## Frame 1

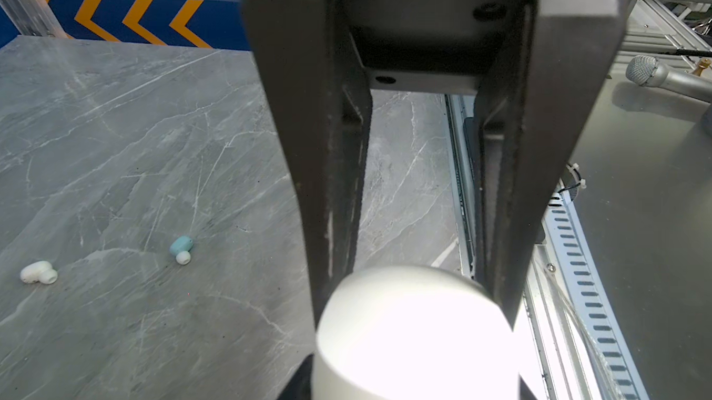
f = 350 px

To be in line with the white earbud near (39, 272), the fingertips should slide 33.3 centimeters to the left.
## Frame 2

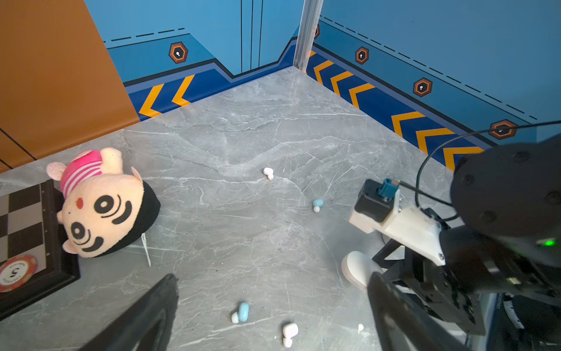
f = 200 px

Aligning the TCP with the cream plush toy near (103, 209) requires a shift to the left.
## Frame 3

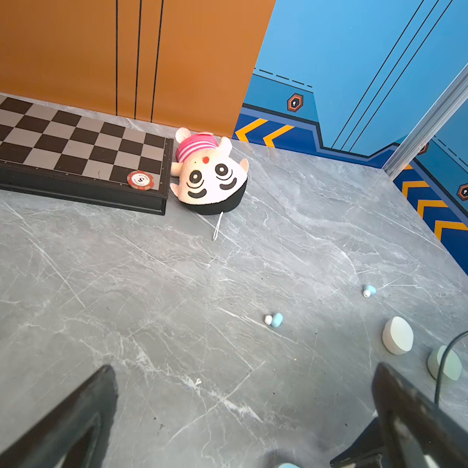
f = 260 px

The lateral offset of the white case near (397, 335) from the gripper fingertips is 24.9 centimeters to the right.
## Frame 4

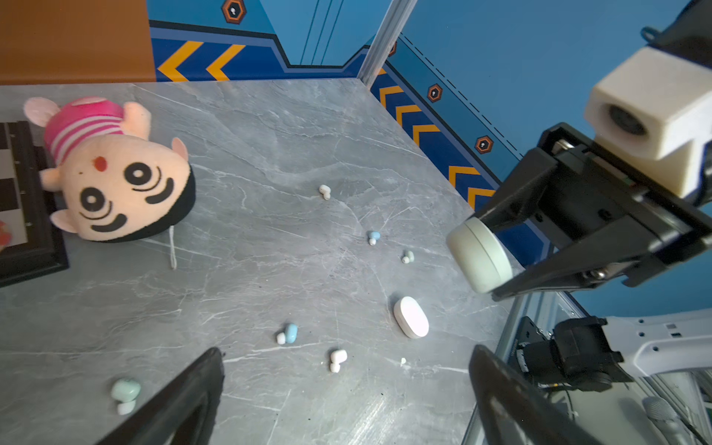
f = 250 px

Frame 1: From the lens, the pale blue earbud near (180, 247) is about 34.9 centimeters away.
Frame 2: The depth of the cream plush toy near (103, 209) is 25.3 centimeters.
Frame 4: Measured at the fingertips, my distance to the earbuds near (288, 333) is 23.7 centimeters.
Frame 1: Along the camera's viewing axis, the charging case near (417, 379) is 6.3 centimeters out.
